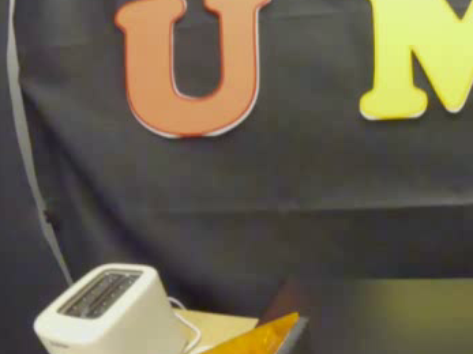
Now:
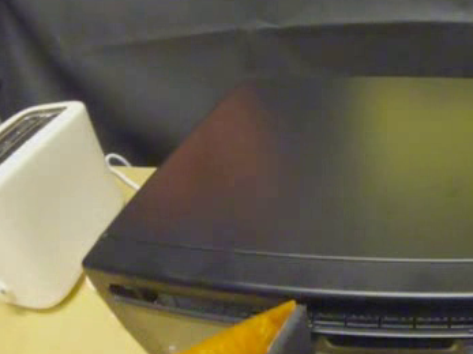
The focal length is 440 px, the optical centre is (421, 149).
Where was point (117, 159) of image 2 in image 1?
[176, 303]
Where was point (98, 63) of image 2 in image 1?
[155, 223]
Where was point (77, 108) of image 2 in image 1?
[151, 272]
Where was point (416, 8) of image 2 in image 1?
[419, 193]
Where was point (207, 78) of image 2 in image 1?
[250, 245]
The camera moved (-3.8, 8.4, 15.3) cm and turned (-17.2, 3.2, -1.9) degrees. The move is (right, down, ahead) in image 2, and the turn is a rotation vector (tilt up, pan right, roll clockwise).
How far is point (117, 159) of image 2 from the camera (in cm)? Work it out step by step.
In image 1: (176, 303)
Lens distortion: too large to triangulate
Estimated depth ~ 58.6 cm
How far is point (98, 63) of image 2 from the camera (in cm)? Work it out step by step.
In image 1: (155, 223)
Lens distortion: too large to triangulate
Estimated depth ~ 53.0 cm
